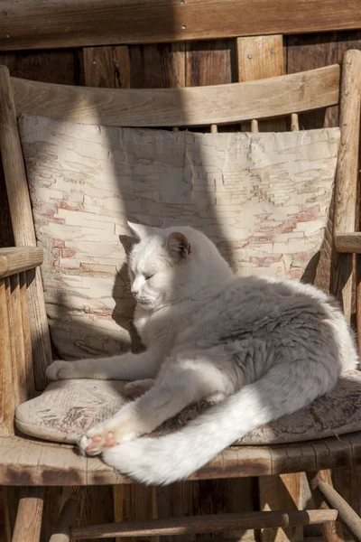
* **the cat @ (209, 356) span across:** 35 cm.
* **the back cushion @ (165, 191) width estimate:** 46 cm.
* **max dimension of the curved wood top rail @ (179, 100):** 50 cm.
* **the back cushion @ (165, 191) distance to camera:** 129 cm.
